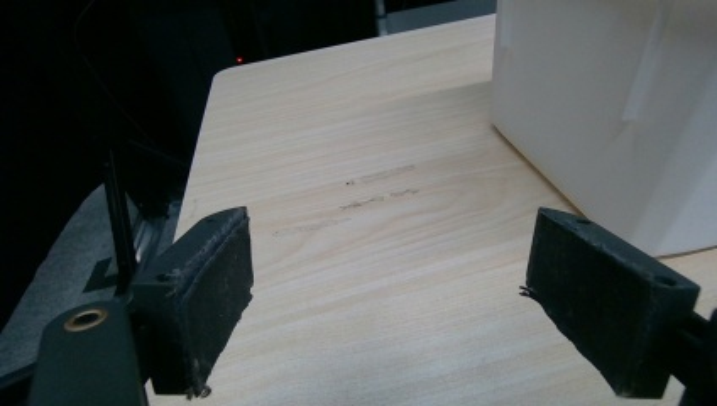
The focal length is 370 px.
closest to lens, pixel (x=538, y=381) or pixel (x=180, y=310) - Pixel (x=180, y=310).
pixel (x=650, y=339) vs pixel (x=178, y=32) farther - Pixel (x=178, y=32).
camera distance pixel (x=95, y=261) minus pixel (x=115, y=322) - 98.2 centimetres.
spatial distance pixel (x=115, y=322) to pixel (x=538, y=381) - 16.1 centimetres.
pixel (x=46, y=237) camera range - 92.1 centimetres.
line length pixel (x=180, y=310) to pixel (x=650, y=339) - 8.7 centimetres.
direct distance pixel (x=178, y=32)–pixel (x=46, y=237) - 65.6 centimetres.
